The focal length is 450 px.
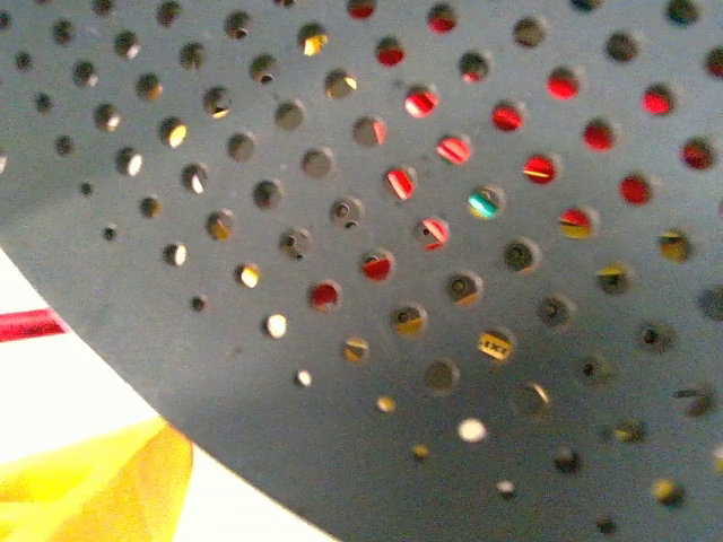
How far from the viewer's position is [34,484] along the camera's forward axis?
0.230 ft

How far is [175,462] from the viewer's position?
0.088m

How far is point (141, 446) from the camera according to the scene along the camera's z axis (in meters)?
0.077
